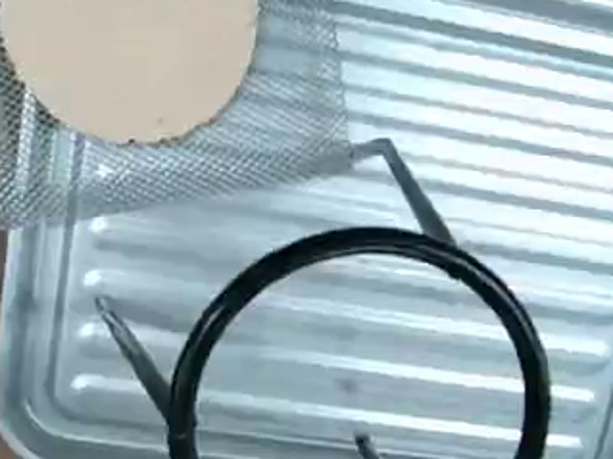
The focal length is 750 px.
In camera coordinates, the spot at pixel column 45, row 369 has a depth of 0.265 metres.
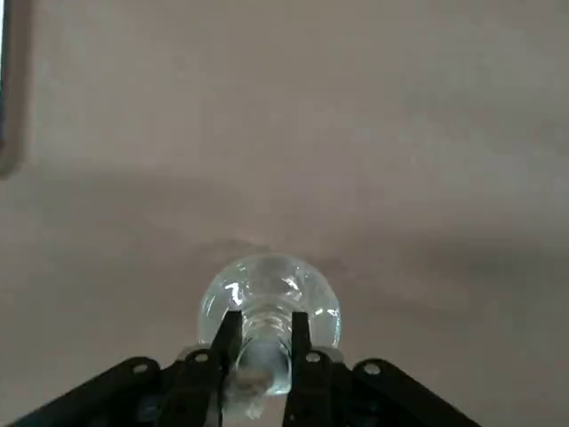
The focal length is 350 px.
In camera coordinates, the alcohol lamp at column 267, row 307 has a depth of 0.181 metres.
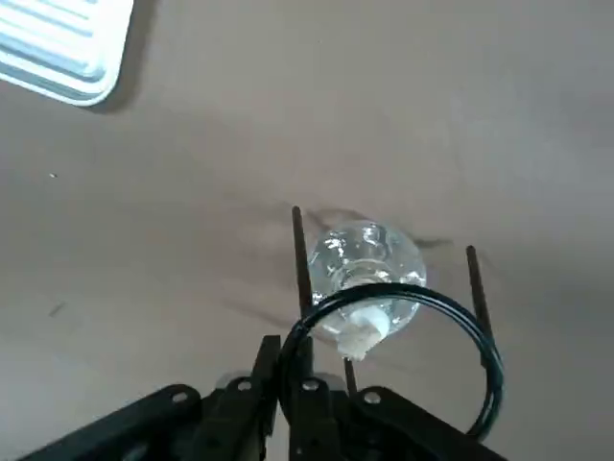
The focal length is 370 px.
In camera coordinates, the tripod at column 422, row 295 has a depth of 0.125 metres.
